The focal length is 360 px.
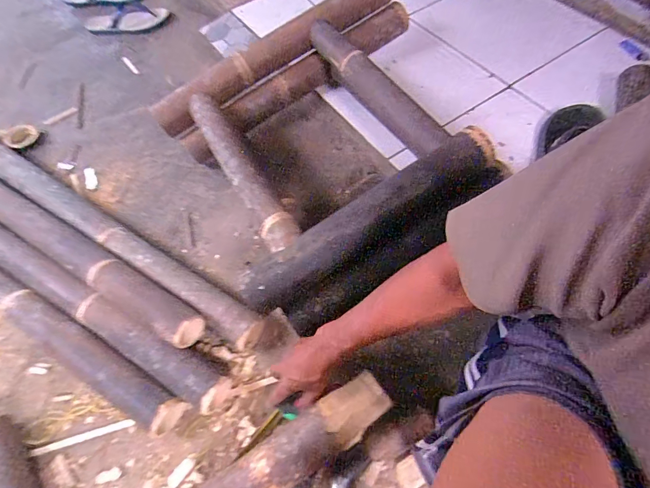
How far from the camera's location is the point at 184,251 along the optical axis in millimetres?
828

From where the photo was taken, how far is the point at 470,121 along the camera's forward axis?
0.890m

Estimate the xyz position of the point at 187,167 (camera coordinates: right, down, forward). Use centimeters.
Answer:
(-35.0, -19.6, 92.9)

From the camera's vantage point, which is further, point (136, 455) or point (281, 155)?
point (281, 155)

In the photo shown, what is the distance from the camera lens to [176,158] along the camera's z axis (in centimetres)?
94.7

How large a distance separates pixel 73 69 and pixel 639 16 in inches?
65.34

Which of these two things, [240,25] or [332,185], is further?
[240,25]

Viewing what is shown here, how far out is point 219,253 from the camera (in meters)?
0.815

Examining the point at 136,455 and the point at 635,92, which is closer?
the point at 136,455

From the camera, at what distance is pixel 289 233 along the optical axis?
0.655 meters

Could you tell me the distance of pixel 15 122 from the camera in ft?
3.371

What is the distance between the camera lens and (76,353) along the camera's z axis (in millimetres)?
646

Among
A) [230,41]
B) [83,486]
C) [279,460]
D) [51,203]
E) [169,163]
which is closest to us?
[279,460]

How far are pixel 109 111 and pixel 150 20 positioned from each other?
361 mm

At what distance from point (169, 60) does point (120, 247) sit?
67.6 centimetres

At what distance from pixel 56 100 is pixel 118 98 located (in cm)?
16.7

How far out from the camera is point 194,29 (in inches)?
45.07

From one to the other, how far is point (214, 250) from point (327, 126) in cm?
42.3

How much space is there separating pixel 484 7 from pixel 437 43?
342 millimetres

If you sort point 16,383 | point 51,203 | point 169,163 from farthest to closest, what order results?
point 169,163
point 51,203
point 16,383

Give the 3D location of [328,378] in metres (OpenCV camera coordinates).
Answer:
(0.006, 0.195, 0.532)

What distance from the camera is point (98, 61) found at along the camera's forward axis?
114.6cm

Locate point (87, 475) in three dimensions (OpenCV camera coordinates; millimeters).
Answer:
(-397, 386, 625)
